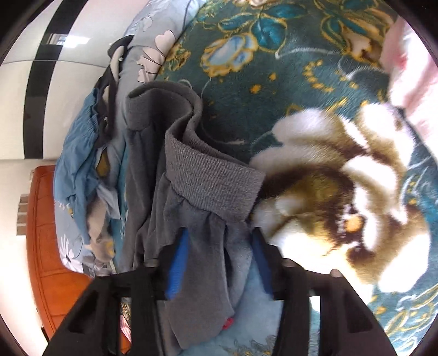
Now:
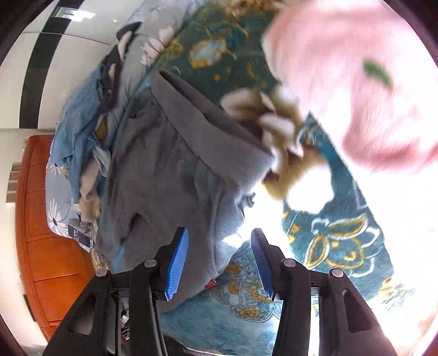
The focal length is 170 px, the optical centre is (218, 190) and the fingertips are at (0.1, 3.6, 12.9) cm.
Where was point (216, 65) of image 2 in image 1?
[248, 70]
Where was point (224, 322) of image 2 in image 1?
out of view
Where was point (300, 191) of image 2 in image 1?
[394, 269]
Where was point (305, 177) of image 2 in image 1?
[403, 251]
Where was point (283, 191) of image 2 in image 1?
[376, 273]
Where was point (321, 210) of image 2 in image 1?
[412, 287]
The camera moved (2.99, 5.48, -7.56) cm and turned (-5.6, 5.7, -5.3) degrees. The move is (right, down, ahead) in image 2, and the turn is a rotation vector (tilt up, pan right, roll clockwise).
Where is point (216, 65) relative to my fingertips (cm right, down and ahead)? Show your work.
In image 1: (248, 70)
Lens distortion: too large to triangulate
Depth by eye ≈ 19.4 cm
Right of the camera ≈ -0.4 cm
Down from the camera ≈ -17.8 cm
From the fingertips = (right, down, depth) - fingertips = (-0.4, -17.8, 19.4) - (0.1, 3.6, 12.9) = (-0.5, -21.4, 6.5) cm
Would closing now pinch that exact spot? no
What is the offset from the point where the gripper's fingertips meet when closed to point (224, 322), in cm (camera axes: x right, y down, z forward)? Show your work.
In image 1: out of view, so can't triangulate
Depth by eye ≈ 21.1 cm
Right of the camera ≈ 0.9 cm
Down from the camera ≈ 21.3 cm
From the fingertips = (right, down, depth) - fingertips = (0.9, 21.3, 21.1) - (0.1, 3.6, 12.9) = (0.8, 17.7, 8.2) cm
Would closing now pinch that exact spot? no
